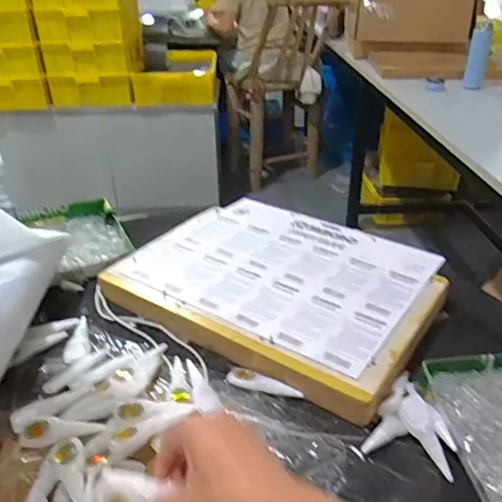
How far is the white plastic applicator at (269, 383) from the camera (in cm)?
58.3
